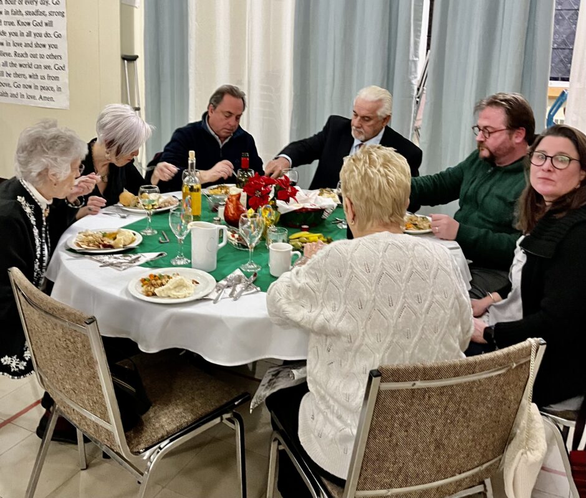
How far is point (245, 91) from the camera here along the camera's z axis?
13.5ft

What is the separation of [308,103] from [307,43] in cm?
40

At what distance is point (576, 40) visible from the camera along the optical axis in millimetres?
3023

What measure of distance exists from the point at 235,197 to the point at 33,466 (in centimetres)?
120

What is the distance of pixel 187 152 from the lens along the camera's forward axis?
134 inches

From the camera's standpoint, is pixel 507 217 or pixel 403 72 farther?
pixel 403 72

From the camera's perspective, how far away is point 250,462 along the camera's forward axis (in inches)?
82.9

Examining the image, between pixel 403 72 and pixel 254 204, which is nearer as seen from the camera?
pixel 254 204

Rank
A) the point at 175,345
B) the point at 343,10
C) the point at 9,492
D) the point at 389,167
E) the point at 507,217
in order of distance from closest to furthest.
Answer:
the point at 389,167 → the point at 175,345 → the point at 9,492 → the point at 507,217 → the point at 343,10

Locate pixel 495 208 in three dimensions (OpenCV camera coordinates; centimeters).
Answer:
(91, -18, 249)

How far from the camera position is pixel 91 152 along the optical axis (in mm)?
2701

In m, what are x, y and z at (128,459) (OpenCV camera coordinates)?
(-0.43, 0.54, 1.43)

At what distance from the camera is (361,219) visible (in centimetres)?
138

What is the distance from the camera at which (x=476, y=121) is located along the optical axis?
10.5 ft

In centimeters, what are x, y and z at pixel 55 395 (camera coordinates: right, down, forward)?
(-66, 41, 153)

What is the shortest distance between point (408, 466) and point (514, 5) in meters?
2.79

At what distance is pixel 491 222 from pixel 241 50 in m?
2.45

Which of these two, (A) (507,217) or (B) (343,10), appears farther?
(B) (343,10)

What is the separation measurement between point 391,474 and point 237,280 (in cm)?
79

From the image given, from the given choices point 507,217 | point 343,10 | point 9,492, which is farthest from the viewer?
point 343,10

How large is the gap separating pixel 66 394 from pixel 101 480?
665 mm

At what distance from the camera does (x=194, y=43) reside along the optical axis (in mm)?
4180

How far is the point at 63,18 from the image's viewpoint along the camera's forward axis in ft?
14.6
